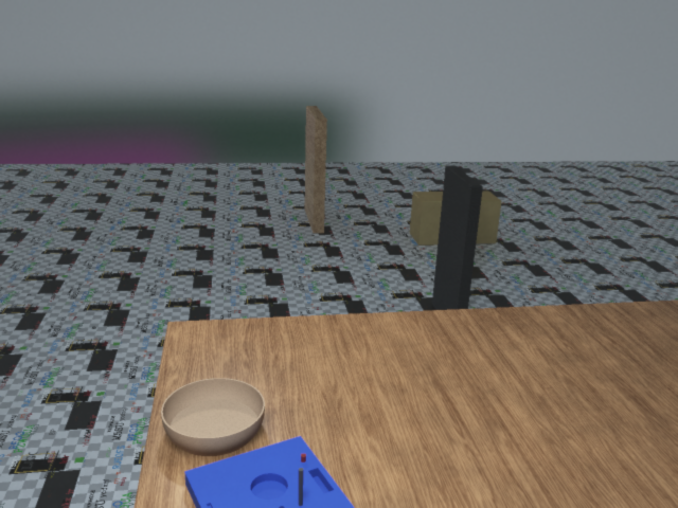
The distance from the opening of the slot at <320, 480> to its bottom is 12 millimetres.
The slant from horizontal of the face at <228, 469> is 0 degrees.
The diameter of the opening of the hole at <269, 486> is 43 millimetres.
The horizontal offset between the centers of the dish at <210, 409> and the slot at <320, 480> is 183 millimetres.
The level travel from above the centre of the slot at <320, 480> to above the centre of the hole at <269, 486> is 60 millimetres.
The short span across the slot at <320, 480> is 13 millimetres.
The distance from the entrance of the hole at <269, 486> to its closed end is 11 millimetres.
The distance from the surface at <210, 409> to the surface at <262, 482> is 166 millimetres.
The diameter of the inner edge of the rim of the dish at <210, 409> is 129 millimetres.
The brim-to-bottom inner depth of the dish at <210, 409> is 29 millimetres.
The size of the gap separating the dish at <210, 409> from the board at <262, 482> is 19 millimetres.
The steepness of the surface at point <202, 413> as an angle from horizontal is 0 degrees.
